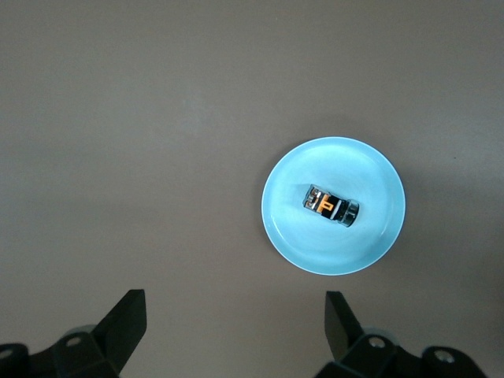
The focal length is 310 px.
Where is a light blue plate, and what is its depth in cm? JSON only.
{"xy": [343, 165], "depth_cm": 40.5}
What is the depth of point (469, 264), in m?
0.41
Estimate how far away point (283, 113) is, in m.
0.41
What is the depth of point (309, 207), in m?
0.39
